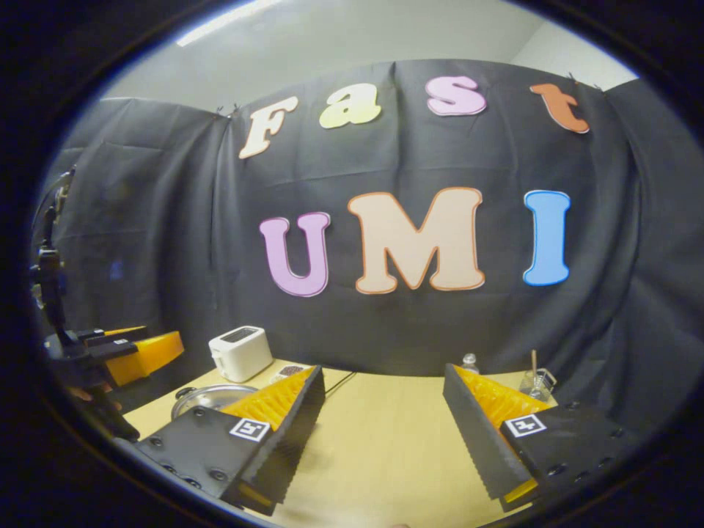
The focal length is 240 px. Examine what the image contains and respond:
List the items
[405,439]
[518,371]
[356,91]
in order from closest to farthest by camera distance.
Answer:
[405,439], [518,371], [356,91]

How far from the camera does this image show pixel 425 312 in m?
0.644

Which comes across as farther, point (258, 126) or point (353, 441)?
point (258, 126)

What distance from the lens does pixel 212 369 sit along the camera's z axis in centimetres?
74.0

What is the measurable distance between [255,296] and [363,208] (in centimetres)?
56.1

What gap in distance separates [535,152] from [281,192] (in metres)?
0.834

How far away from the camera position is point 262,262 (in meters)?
0.831

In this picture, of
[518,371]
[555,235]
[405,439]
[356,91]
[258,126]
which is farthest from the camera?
[258,126]

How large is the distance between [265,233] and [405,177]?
52.2cm

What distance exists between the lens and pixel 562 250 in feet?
1.536

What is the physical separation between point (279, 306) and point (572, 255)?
0.991 meters

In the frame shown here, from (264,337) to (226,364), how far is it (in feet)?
0.678

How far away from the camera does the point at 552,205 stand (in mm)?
461

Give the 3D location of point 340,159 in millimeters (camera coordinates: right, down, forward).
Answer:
(-45, -371, 675)

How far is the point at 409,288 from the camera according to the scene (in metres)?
0.651

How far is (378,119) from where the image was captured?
0.617 meters

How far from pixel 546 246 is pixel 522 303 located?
0.202 m

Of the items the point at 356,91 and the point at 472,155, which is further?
the point at 356,91

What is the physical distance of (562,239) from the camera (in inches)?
18.23

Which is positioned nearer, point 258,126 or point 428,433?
point 428,433

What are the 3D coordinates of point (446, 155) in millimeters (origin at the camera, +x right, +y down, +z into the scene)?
(256, -353, 565)

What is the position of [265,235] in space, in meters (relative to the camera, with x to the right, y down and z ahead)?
(-0.312, -0.118, 0.805)

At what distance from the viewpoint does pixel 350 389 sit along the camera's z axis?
2.129ft
